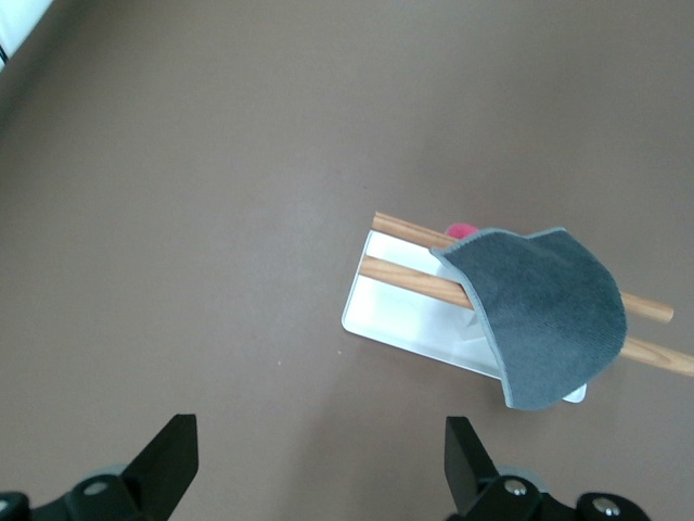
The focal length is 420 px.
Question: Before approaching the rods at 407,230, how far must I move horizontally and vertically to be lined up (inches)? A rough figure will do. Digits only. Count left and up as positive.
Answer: -2, 3

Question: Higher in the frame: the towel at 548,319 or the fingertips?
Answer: the towel at 548,319

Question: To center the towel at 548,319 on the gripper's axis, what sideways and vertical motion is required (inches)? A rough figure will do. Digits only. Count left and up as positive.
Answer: -5, 1

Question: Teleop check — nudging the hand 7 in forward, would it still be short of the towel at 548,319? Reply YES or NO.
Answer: NO

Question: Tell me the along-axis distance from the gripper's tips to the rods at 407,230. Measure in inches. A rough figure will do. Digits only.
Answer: 6

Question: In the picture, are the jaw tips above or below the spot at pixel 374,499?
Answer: above

